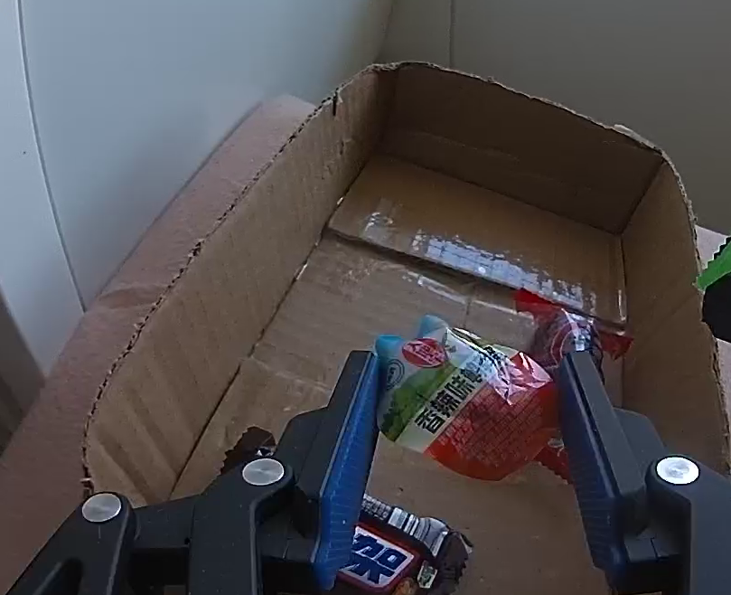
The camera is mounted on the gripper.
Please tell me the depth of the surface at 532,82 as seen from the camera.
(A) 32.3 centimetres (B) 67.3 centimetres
B
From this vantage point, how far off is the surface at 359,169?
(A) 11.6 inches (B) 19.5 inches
A
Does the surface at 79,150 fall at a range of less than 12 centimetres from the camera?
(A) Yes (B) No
B
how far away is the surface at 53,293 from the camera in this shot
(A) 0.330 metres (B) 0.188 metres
B
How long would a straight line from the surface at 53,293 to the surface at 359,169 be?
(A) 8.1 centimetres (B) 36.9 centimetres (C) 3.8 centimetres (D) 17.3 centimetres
D
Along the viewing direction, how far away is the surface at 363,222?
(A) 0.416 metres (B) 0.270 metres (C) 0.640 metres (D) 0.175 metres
B
